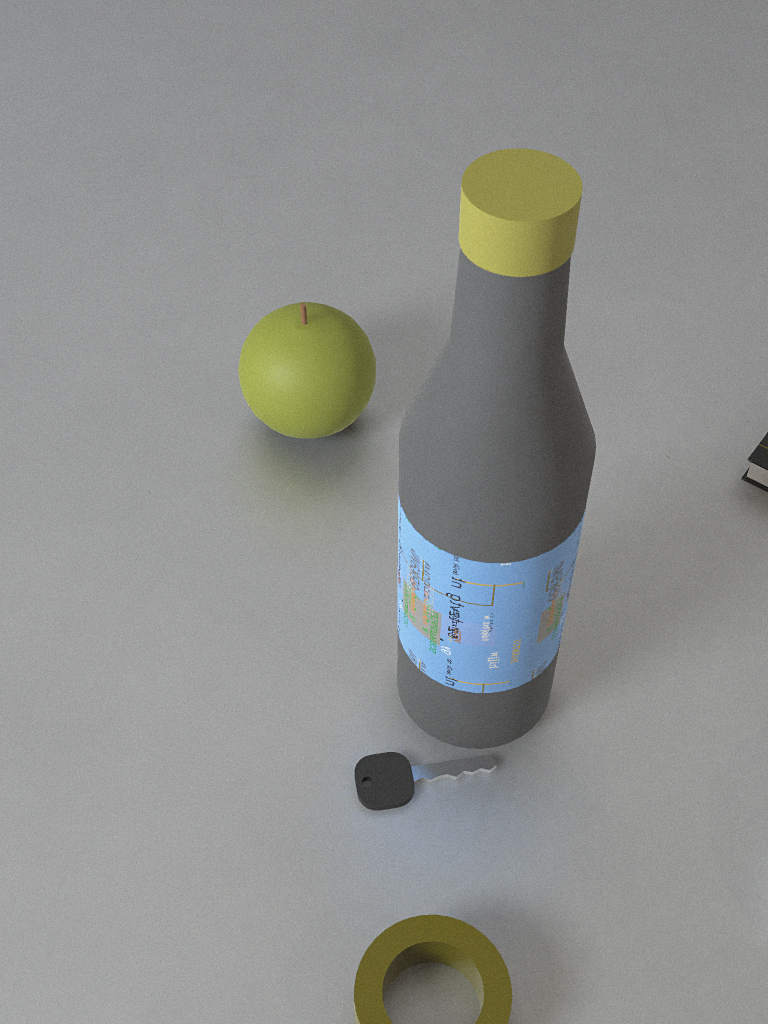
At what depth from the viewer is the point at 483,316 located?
329 mm

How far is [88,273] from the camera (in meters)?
0.646

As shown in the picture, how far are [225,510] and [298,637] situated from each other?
7.4cm

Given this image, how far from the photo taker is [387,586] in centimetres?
51.9

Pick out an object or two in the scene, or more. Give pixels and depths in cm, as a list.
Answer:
- bottle (495,466): 35.7 cm

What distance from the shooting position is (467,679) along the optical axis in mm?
435

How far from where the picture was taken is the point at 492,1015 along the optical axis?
1.283 ft

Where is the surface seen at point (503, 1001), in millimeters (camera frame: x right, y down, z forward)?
(37, 153, 394)

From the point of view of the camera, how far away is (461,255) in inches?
12.84

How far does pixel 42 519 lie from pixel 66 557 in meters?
0.025

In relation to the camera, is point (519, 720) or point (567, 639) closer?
point (519, 720)

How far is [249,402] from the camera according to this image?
550mm

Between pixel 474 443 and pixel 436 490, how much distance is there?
0.021m

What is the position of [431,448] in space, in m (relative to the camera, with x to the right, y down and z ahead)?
(0.014, -0.018, 0.365)

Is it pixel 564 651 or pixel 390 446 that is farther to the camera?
pixel 390 446

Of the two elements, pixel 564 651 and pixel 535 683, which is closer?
pixel 535 683

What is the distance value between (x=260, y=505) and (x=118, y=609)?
77 mm

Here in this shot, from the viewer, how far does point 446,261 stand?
0.651 metres
